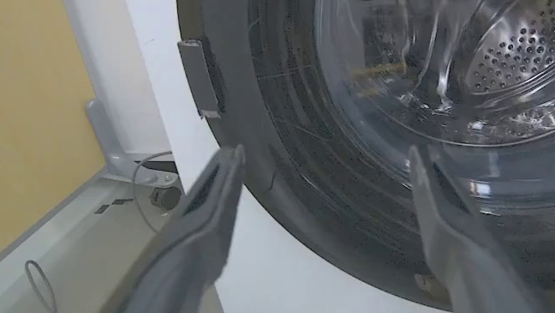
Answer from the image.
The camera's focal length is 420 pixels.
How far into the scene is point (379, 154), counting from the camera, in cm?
36.5 cm.
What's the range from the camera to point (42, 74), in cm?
91.4 cm.
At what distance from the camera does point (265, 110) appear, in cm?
32.8 cm.
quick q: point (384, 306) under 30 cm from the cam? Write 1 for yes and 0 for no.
0
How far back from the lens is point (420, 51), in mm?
328 mm.
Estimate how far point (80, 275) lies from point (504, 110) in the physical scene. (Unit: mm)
848 mm.
